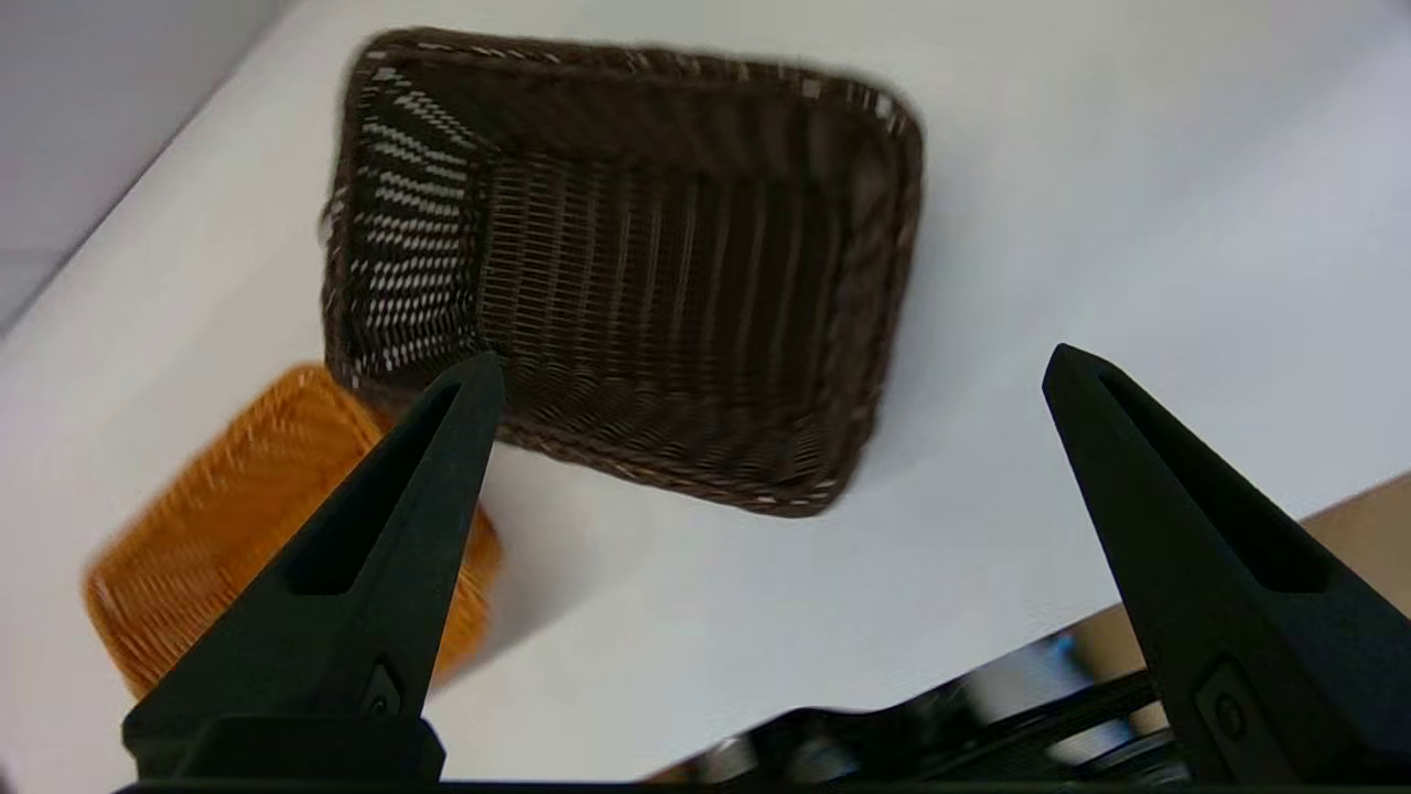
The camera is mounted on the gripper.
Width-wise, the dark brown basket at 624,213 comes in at 8 in.
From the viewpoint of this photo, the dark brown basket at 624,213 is 18 in away.
